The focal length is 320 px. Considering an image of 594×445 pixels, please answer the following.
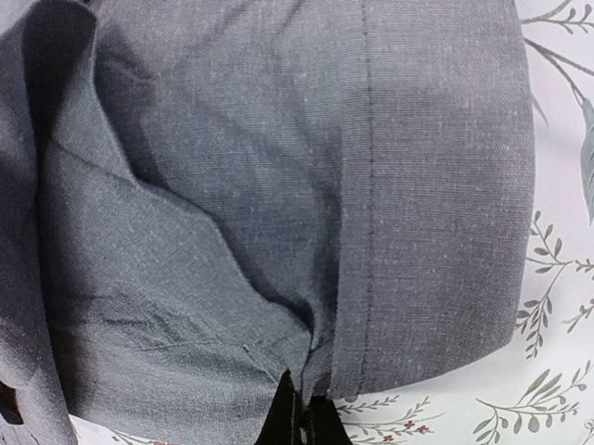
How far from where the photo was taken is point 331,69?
0.073 m

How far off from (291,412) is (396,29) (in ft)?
0.331

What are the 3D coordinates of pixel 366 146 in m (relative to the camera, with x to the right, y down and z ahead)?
(0.016, -0.018, 0.074)

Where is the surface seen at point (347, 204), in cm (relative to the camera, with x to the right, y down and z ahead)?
(1.2, -0.4, 7.7)

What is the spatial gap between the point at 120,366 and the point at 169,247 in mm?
58

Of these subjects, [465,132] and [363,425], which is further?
[363,425]

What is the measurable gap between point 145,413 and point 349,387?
8.4cm

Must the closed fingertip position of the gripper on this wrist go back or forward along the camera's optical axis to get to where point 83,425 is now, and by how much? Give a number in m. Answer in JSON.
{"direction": "forward", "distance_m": 0.021}

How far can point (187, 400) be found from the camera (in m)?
0.097

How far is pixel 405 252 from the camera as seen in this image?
3.05 inches

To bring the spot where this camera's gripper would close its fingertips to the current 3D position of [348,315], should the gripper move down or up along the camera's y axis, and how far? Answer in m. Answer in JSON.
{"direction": "up", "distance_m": 0.027}

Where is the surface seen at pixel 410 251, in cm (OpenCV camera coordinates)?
(2.9, 0.8, 7.8)

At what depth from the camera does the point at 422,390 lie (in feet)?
0.299

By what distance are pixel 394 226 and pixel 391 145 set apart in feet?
0.067

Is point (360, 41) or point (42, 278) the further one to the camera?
point (42, 278)

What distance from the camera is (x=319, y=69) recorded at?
0.073 metres

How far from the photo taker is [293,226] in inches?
3.25

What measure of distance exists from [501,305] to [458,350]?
1.9cm

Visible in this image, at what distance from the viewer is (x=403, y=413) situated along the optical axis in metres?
0.093

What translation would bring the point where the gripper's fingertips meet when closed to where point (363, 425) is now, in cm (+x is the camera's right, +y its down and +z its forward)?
(2.2, 2.1, 0.2)

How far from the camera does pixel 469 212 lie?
7.6 centimetres

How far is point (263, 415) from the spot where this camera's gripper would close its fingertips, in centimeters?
2.1

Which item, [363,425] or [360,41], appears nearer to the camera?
[360,41]

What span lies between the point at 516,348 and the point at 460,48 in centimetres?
9.7

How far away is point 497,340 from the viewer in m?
0.083
